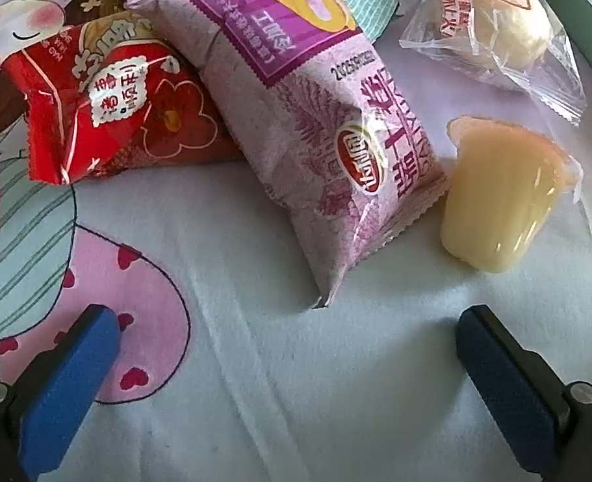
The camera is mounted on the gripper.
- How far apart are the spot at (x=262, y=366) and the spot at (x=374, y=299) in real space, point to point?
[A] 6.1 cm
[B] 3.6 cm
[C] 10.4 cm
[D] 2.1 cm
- B
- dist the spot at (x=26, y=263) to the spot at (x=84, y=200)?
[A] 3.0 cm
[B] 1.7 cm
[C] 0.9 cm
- A
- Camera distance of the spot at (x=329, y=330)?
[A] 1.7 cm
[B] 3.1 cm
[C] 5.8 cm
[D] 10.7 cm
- D
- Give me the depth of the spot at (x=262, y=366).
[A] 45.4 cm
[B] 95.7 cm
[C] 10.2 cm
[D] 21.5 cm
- C
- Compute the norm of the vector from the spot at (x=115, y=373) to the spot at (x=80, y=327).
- 1.8 cm
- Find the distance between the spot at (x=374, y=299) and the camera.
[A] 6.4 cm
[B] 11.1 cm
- B
